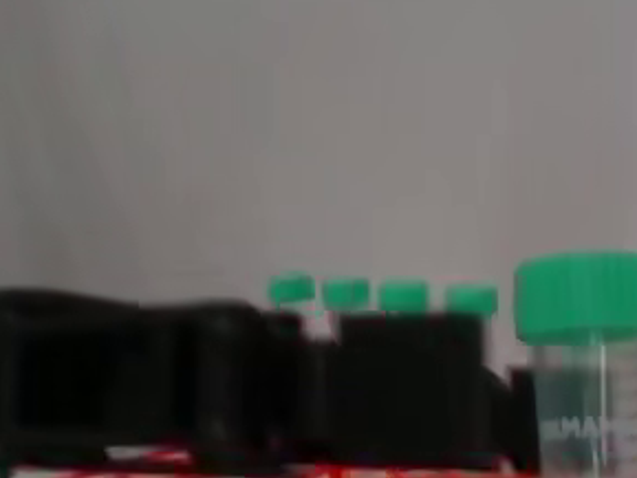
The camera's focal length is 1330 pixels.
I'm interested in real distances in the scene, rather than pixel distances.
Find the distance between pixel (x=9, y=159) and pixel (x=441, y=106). 0.402 m
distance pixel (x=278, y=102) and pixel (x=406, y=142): 0.097 m
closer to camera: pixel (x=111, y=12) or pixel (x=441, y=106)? Pixel (x=441, y=106)
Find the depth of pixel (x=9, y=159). 0.937 m
